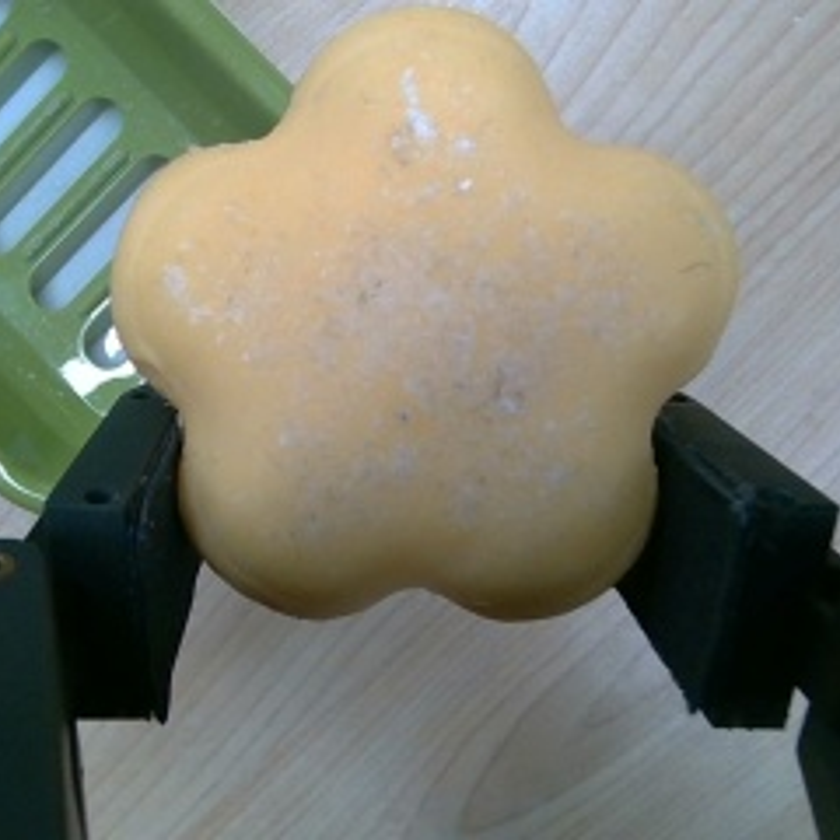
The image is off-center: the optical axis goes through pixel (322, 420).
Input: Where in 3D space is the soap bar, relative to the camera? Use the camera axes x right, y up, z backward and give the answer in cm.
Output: (1.0, 1.3, -7.2)
